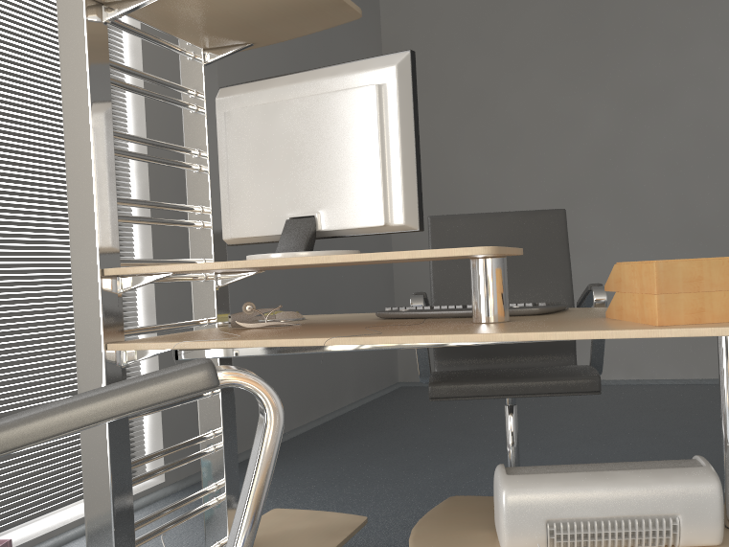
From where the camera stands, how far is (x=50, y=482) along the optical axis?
297 centimetres

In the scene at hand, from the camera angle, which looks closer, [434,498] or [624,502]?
[624,502]

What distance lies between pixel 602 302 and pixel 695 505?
94 cm

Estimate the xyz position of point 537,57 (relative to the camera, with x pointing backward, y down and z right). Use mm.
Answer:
(-6002, -1532, 1233)

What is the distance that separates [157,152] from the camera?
356 centimetres

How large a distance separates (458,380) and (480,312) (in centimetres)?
63

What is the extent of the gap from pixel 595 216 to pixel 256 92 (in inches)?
172

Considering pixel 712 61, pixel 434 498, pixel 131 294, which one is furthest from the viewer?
pixel 712 61

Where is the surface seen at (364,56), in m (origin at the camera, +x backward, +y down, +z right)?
(-6.02, -1.53, 0.00)

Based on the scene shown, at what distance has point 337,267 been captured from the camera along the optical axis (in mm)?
5356

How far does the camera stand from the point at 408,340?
1.57 meters

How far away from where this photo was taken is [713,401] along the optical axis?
4897mm

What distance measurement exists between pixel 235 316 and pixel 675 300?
112 centimetres

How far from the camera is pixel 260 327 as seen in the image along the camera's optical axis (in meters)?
2.08

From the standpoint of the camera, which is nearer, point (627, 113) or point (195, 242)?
point (195, 242)

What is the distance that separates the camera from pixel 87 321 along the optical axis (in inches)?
71.9

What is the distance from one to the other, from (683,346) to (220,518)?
4281 mm

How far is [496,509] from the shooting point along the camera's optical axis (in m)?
1.71

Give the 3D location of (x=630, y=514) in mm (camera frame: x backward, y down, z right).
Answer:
(-1614, 467, 515)

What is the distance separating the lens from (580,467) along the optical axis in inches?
67.1

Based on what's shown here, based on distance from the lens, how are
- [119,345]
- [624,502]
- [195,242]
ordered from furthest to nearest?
[195,242], [119,345], [624,502]

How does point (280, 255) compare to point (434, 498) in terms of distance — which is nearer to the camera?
point (280, 255)

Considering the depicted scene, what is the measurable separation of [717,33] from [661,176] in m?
1.01
